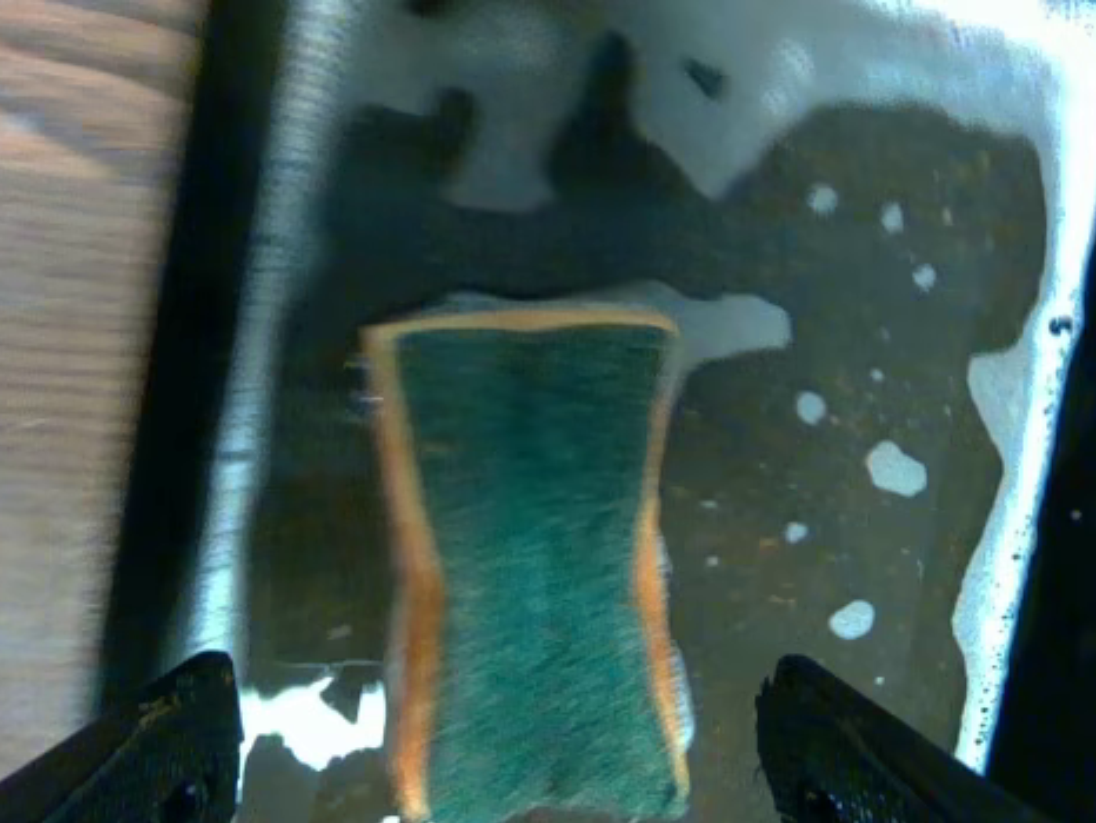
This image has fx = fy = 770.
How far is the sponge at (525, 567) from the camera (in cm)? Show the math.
Real size ≈ 4.5 cm
Opposite edges: (401, 575), (659, 560)
Size in pixels = √((659 - 401)² + (575 - 560)²) = 258 px
Distance from the camera = focal length · real size / size in pixels = 770 · 4.5 / 258 = 13.4 cm
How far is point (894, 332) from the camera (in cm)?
16.3
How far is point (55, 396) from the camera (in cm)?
15.1
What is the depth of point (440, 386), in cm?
13.0
